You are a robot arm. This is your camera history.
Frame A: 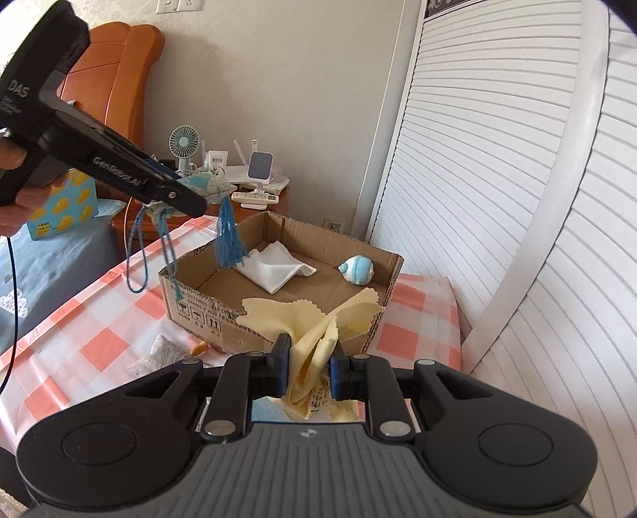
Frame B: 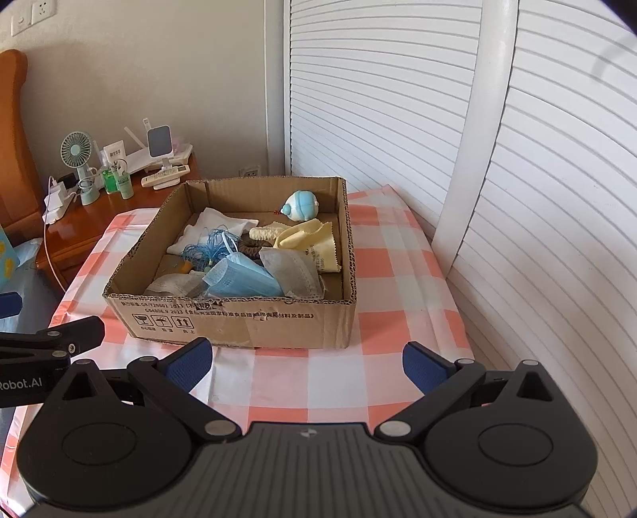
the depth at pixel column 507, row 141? 25.9 centimetres
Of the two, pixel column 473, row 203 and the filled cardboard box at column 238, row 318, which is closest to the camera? the filled cardboard box at column 238, row 318
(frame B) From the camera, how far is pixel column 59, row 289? 56.1 centimetres
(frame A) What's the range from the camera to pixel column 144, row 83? 69.6 centimetres
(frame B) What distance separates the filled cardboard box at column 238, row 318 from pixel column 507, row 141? 34.9 centimetres
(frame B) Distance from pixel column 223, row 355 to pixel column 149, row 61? 90.8 centimetres
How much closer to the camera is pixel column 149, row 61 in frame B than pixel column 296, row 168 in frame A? 39.8 centimetres
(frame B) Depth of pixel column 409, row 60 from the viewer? 38.0 centimetres
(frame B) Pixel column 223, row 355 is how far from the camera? 29.5 centimetres
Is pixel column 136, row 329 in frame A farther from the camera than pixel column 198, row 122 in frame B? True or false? false
